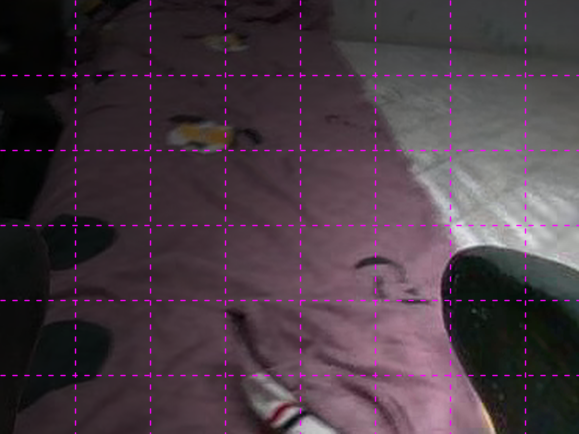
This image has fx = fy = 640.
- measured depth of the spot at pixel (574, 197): 85.5 centimeters
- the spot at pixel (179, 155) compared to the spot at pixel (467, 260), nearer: the spot at pixel (467, 260)
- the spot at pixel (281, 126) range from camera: 86.3 centimeters
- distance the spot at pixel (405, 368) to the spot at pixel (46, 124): 85.8 centimeters
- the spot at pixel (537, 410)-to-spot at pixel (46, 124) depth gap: 97.3 centimeters
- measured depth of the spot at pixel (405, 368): 39.6 centimeters
